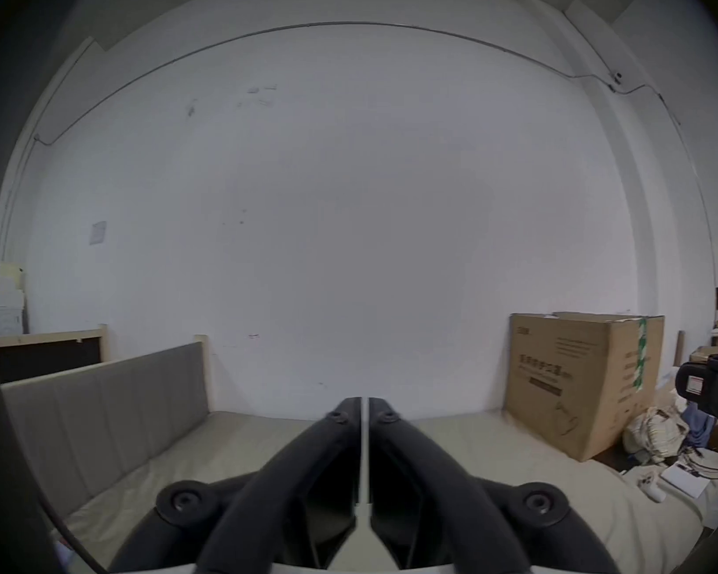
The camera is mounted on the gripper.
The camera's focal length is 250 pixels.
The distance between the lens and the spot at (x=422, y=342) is 1.13m.
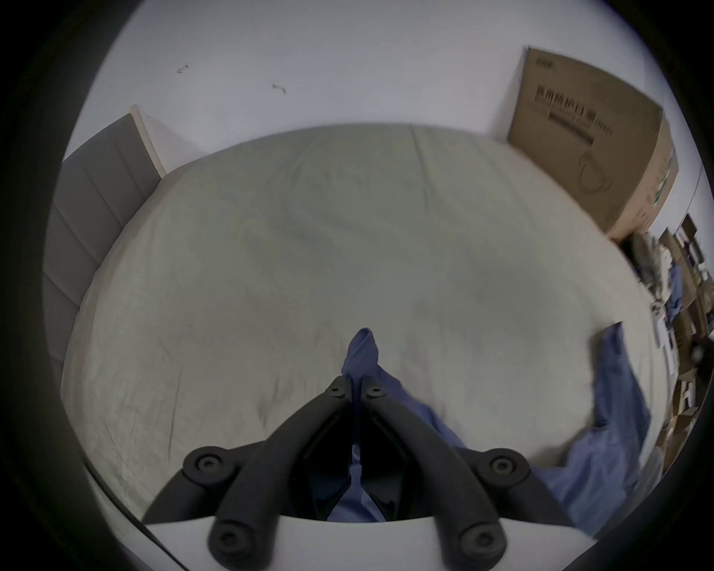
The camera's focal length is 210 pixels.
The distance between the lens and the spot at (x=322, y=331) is 0.19m.
